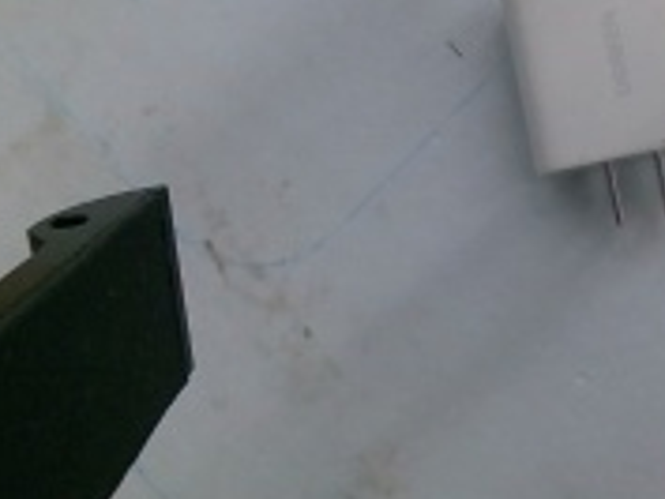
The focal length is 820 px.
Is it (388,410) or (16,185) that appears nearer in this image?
(388,410)

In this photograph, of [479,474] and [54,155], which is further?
[54,155]

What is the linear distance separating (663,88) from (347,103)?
0.282 ft

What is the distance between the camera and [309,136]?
228 mm

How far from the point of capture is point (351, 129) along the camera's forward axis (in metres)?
0.225

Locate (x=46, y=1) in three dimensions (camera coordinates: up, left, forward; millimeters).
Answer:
(71, 79, 247)

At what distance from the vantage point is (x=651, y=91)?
0.179 m

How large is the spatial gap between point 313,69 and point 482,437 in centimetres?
11.0

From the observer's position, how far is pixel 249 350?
0.761 ft

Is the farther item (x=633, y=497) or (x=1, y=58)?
(x=1, y=58)

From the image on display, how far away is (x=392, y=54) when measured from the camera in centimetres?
22.2

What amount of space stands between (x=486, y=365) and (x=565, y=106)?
7.3cm

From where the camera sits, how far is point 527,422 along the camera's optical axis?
0.699 ft

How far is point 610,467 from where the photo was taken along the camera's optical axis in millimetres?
208

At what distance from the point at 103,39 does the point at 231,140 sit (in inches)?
1.86

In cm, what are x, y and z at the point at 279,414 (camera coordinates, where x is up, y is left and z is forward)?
(-4.4, 1.3, 23.0)

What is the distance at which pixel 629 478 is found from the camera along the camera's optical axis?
0.206 meters
